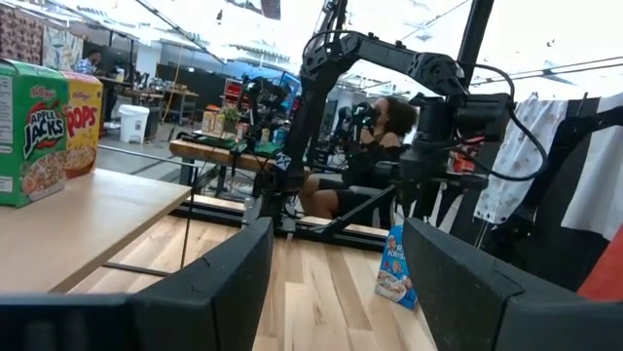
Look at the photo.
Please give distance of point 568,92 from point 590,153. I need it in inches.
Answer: 72.0 inches.
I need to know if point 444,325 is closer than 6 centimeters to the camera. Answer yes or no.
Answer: No.
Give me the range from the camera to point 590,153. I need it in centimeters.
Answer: 235.1 centimeters.
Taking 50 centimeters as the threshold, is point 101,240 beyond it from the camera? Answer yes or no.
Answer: No.
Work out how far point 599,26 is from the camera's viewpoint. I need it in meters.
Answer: 3.272 meters.
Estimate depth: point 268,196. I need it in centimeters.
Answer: 73.3 centimeters.
